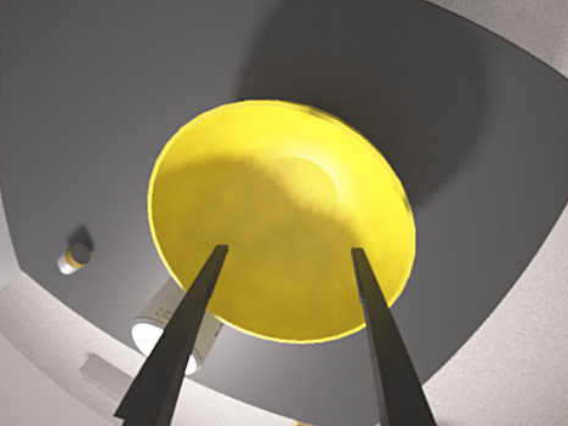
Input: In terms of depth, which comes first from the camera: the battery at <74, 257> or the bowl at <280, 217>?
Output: the bowl
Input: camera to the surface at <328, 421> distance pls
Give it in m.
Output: 0.447 metres
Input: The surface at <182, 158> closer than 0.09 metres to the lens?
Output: no
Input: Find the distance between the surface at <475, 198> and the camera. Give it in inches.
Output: 9.1 inches
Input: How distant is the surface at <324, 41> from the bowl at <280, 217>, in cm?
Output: 15.4 centimetres
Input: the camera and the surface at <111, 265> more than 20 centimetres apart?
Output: yes
